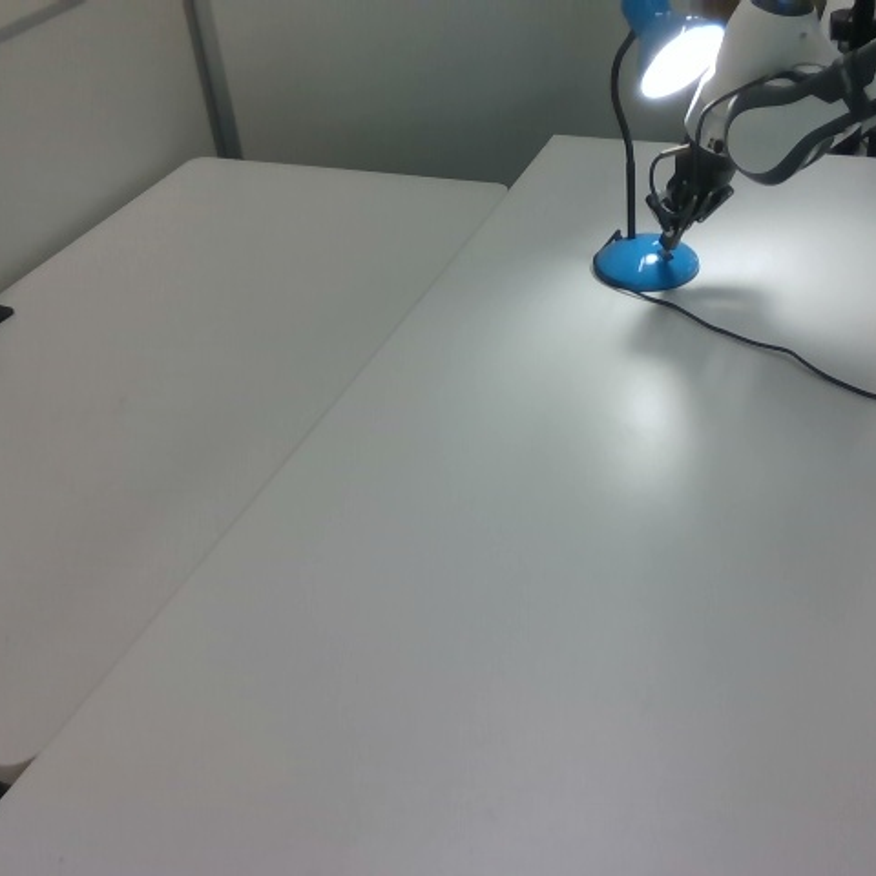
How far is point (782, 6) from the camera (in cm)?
116.4
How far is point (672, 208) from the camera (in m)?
1.405
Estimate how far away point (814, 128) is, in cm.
109.9
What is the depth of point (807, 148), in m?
1.119
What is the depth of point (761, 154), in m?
1.136
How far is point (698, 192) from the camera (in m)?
1.375
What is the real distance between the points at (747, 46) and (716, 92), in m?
0.069
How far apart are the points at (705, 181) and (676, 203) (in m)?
0.057
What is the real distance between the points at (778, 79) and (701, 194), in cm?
23.8
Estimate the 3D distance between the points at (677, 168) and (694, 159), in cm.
3.2
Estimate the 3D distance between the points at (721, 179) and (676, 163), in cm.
5.9
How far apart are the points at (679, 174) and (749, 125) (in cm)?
21.2
